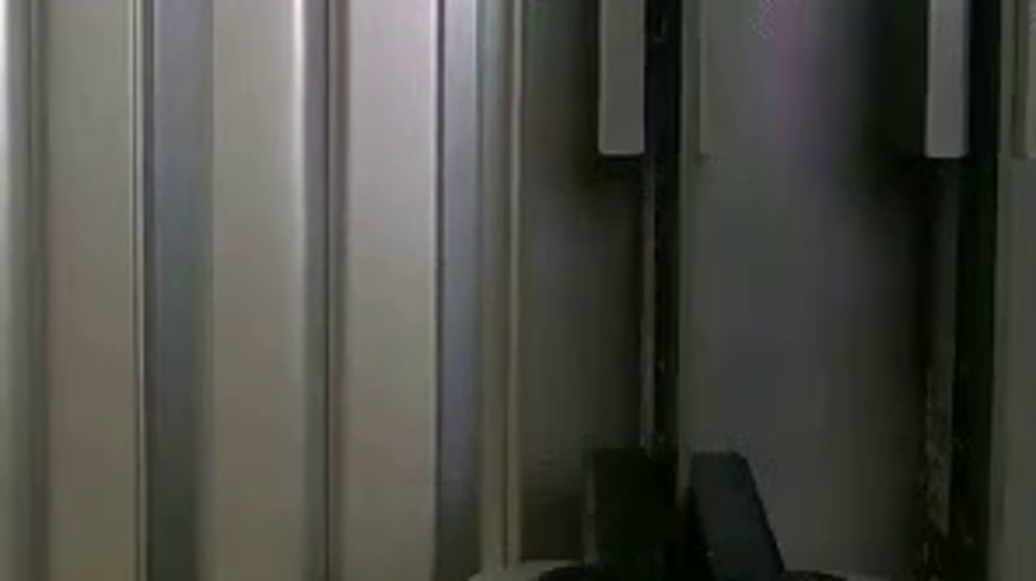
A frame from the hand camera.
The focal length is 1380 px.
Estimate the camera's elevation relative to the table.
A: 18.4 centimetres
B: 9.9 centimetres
A
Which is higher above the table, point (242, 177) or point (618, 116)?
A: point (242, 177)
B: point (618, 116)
B
